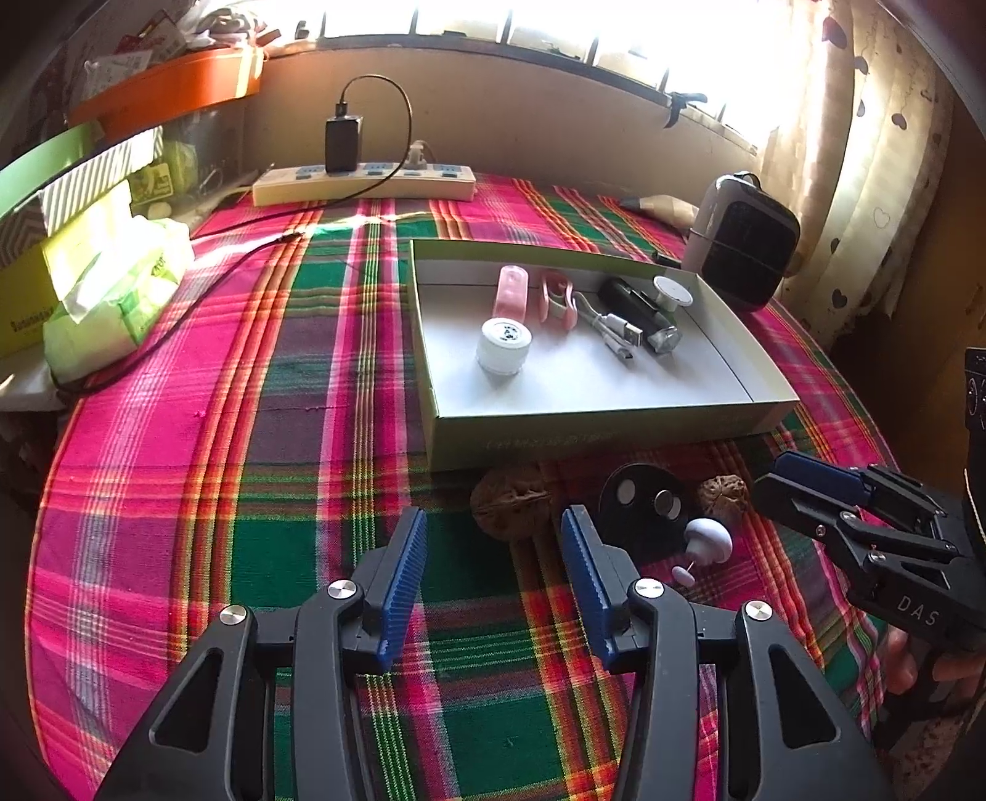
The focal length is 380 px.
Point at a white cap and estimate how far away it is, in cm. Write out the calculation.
Pixel: (505, 340)
Edges: (479, 339), (527, 353)
Size in pixels = sqrt((527 - 479)^2 + (353 - 339)^2) = 50 px
Actual size ≈ 2.5 cm
Distance = focal length * actual size / size in pixels = 380 * 2.5 / 50 = 19.0 cm
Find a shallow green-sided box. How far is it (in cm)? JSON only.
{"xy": [573, 376], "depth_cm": 21.0}
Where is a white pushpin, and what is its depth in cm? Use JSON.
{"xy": [710, 543], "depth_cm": 13.6}
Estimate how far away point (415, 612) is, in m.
0.121
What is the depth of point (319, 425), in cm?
16.1
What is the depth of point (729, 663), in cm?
5.9
